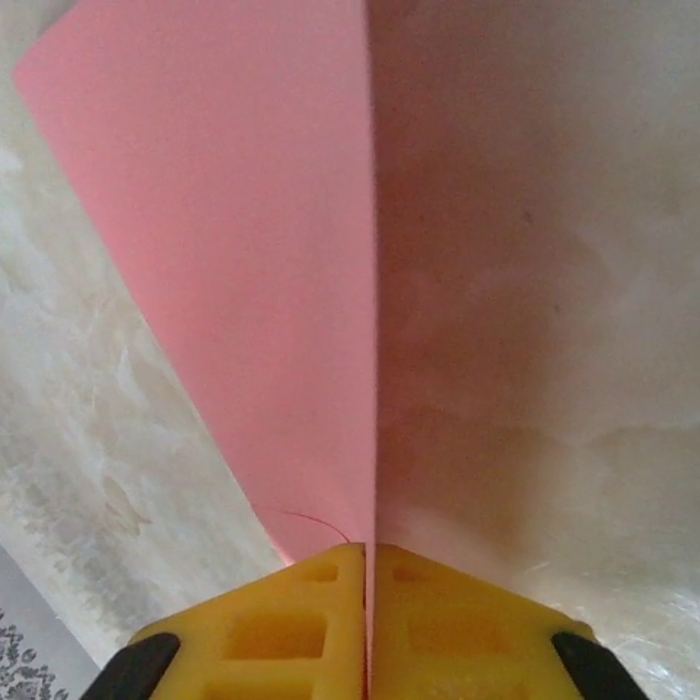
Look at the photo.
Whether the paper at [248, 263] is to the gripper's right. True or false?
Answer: False.
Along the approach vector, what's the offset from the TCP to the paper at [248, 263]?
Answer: 2.8 centimetres.
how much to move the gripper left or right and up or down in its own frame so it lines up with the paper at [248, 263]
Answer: Left 2.0 centimetres, then up 4.4 centimetres.
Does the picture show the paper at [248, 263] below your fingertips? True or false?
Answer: False.
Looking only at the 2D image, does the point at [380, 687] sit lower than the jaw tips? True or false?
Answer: True.
